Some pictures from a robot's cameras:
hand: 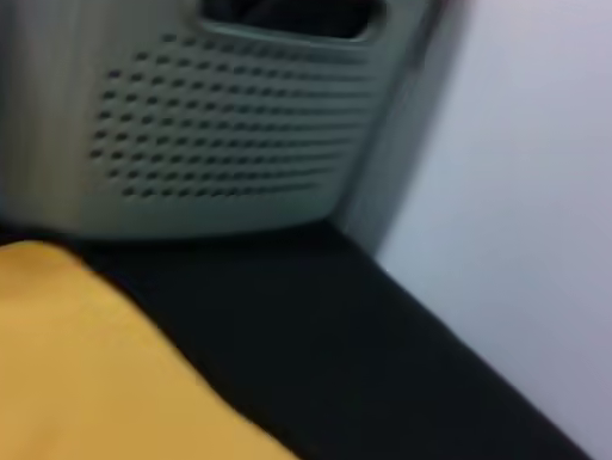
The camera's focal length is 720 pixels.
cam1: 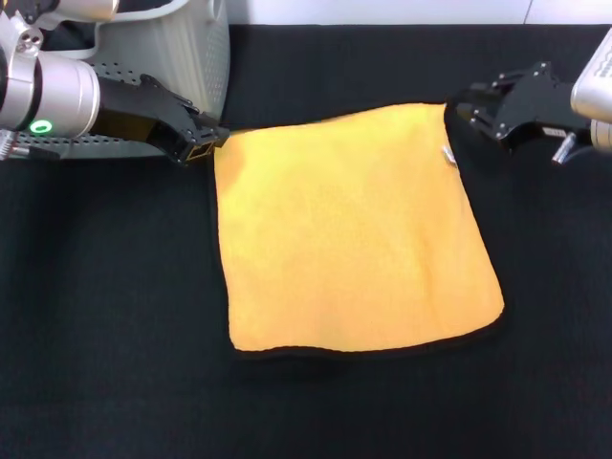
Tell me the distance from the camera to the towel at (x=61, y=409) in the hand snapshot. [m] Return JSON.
{"answer_m": 0.291}

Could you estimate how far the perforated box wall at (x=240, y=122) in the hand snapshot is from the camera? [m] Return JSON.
{"answer_m": 0.384}

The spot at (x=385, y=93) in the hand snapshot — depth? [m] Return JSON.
{"answer_m": 0.445}

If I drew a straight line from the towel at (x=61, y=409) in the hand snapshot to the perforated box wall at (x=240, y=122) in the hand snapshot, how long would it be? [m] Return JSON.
{"answer_m": 0.171}

